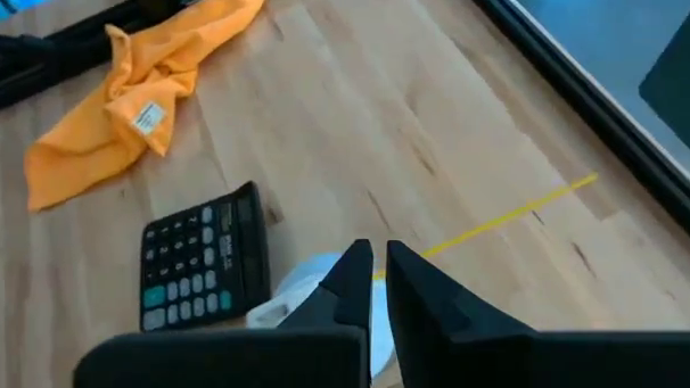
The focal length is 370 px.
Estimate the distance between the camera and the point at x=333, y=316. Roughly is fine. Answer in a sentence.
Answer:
The camera is 0.06 m from the point at x=333, y=316.
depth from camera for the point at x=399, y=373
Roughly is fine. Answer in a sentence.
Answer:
It's 0.31 m away.
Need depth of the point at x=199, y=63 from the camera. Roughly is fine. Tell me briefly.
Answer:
Maybe 0.48 m.
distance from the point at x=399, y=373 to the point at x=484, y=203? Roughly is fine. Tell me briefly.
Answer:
approx 0.17 m
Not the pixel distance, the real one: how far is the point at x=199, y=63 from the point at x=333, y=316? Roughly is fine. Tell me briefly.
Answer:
approx 0.50 m
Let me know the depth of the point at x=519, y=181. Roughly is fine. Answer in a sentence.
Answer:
That's 0.35 m.
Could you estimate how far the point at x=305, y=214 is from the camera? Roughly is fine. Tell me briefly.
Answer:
Estimated at 0.38 m.
